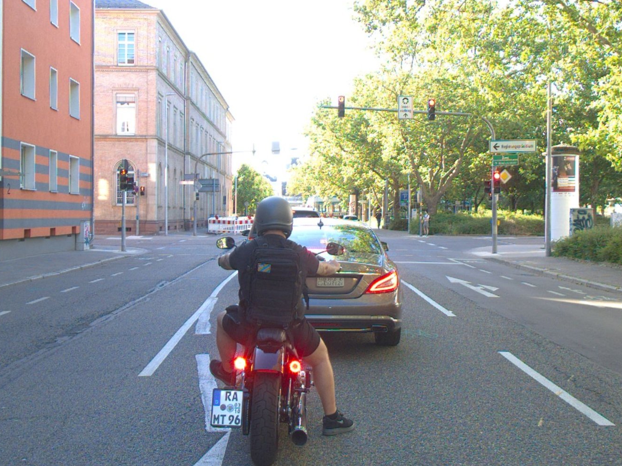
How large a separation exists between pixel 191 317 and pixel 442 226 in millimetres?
44463

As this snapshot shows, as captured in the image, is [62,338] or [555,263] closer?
[62,338]

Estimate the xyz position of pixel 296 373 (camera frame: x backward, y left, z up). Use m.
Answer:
(-4.38, 0.08, -0.77)

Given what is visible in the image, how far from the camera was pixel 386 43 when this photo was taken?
21.5 m

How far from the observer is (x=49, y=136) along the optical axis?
25.7 metres

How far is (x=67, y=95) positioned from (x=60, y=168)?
2.69m

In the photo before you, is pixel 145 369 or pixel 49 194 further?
pixel 49 194

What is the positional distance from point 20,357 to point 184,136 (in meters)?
52.7

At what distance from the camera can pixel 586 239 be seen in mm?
23939

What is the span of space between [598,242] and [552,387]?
17.6 meters

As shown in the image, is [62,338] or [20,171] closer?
[62,338]

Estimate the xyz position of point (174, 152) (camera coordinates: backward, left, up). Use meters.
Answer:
(-54.78, 9.88, 5.54)

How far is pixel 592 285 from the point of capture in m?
17.6

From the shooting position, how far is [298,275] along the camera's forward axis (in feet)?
15.6

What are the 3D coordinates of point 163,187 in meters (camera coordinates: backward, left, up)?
(-50.86, 9.87, 2.90)

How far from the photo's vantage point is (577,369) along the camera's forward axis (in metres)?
7.68

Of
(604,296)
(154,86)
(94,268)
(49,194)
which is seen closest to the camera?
(604,296)

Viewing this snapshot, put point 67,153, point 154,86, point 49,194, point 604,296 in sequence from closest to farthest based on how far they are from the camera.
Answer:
point 604,296
point 49,194
point 67,153
point 154,86

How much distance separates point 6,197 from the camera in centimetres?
2193

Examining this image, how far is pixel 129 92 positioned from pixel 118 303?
37.0 m

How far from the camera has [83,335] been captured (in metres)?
9.68

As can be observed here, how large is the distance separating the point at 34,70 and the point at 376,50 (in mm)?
11125

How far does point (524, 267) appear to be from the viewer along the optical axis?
2335 cm
